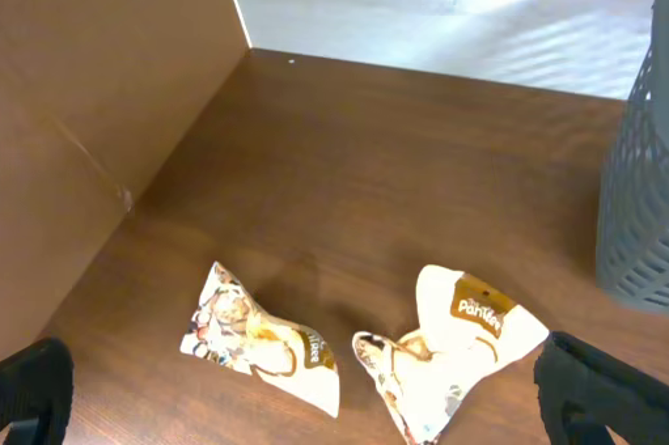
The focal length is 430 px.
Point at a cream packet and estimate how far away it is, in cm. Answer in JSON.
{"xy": [237, 335], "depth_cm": 49.2}
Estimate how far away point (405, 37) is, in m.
0.72
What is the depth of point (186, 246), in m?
0.64
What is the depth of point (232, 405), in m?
0.50
